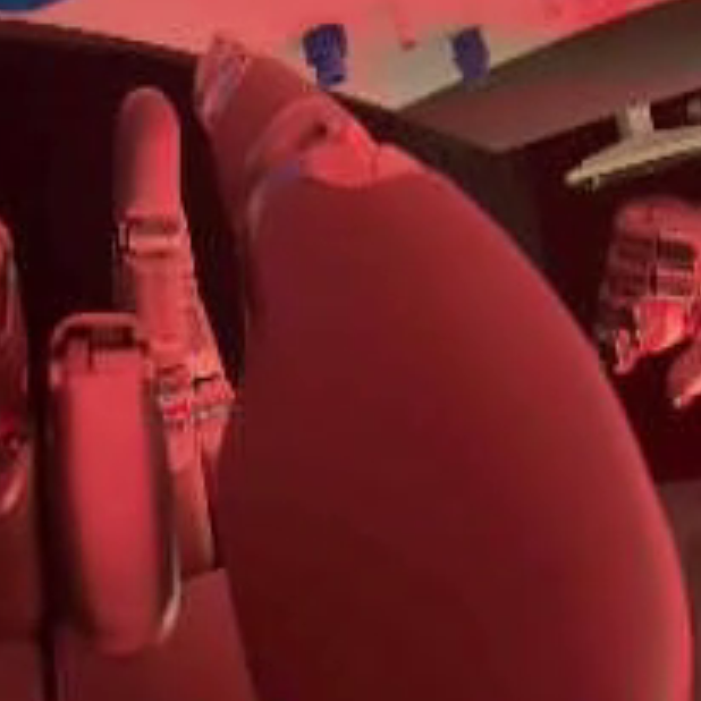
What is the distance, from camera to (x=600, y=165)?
143.8 centimetres

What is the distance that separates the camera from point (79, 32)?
13.1cm

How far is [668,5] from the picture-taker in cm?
24.1

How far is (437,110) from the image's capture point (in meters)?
0.385

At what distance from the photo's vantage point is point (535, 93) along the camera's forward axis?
15.82 inches

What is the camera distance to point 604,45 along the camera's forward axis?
299 millimetres

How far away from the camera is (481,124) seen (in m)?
0.477

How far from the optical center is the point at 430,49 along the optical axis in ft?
0.823

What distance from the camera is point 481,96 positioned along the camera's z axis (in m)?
0.375
